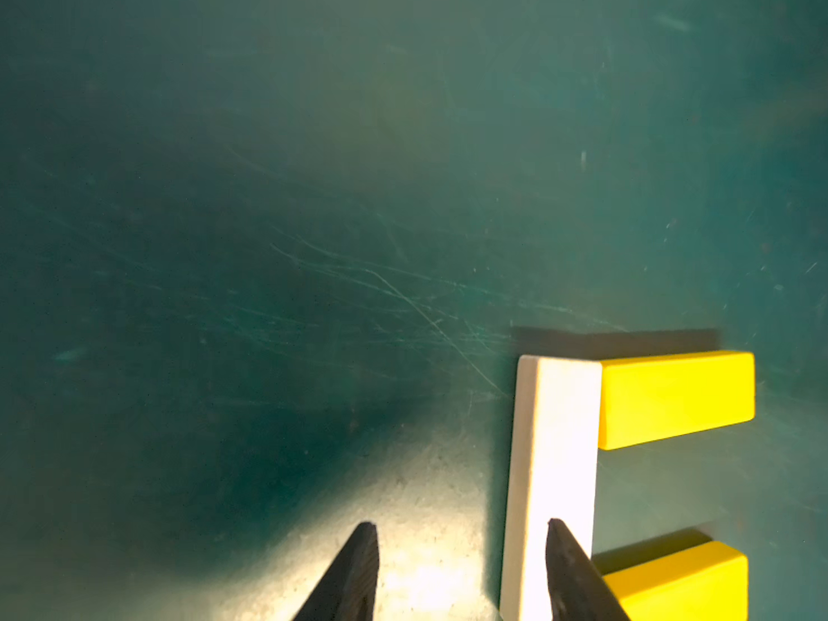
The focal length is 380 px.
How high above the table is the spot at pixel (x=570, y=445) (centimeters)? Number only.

1.8

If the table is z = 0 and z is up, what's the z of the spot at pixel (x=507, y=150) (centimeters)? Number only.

0.0

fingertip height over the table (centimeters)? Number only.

2.8

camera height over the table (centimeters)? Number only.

11.6

